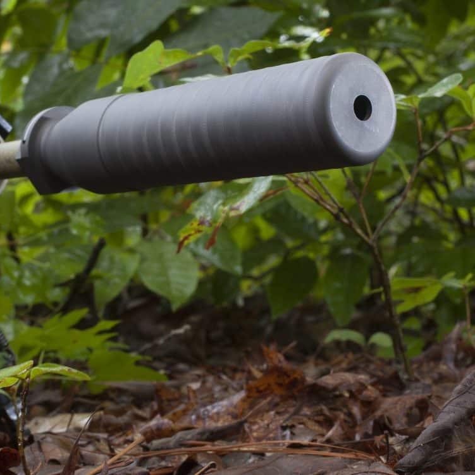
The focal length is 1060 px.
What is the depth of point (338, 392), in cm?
56.4
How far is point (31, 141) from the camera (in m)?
0.453
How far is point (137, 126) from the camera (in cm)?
40.5
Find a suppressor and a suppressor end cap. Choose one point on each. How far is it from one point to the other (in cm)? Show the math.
Suppressor: at (217, 128), depth ≈ 38.0 cm
Suppressor end cap: at (358, 107), depth ≈ 37.4 cm
Difference in the image plane ≈ 5.0 cm
Depth difference = 38.0 - 37.4 = 0.6 cm
Total distance = sqrt(difference in the image plane^2 + depth difference^2) = sqrt(5.0^2 + 0.6^2) = 5.0 cm
